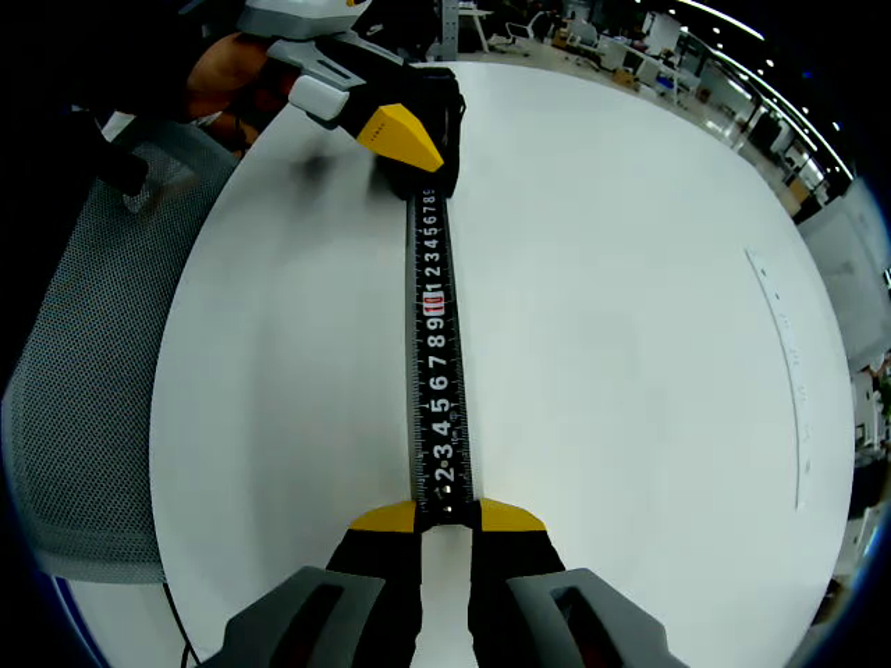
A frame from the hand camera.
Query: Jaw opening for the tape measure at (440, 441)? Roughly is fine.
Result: 21mm
